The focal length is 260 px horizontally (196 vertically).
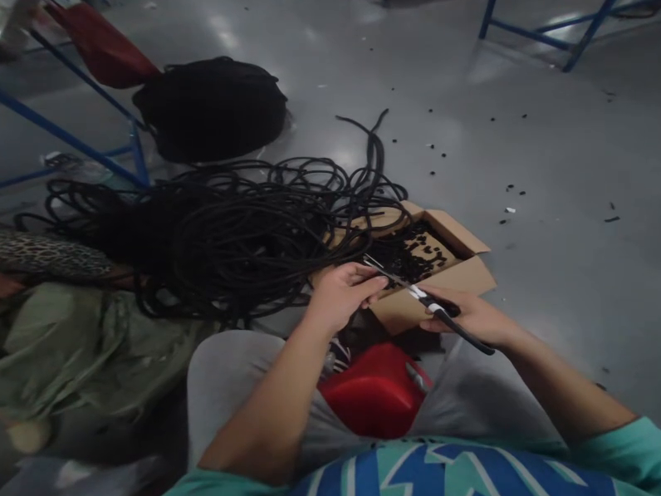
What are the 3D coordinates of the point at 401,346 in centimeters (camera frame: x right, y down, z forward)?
(23.7, 43.2, 84.6)

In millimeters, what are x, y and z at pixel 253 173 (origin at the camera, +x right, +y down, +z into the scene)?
(-393, -526, 1488)

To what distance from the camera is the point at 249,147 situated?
5.202 feet

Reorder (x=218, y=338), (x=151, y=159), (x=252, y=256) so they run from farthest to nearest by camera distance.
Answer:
1. (x=151, y=159)
2. (x=252, y=256)
3. (x=218, y=338)

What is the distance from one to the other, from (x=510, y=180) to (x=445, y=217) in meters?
0.489

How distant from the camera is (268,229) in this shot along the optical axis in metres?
0.995

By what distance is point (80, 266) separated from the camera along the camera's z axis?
995mm

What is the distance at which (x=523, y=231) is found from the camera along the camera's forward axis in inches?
38.24

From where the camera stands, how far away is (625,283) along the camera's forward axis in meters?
0.807

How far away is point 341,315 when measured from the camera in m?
0.285

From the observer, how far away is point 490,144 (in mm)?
1244

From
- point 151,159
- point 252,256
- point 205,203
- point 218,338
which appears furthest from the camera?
point 151,159

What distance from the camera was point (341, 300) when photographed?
286 mm

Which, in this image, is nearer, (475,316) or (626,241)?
(475,316)

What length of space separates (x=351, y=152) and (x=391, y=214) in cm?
64.3

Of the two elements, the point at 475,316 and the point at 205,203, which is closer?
the point at 475,316

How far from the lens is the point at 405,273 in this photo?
3.098 feet

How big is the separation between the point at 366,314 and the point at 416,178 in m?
0.848

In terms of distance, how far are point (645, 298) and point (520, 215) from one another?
576 millimetres

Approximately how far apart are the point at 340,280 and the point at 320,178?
114.8cm

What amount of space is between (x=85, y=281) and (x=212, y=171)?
0.902 metres

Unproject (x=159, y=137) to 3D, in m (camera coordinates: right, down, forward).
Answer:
(-0.926, -0.814, 1.644)

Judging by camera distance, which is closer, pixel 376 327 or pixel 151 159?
pixel 376 327
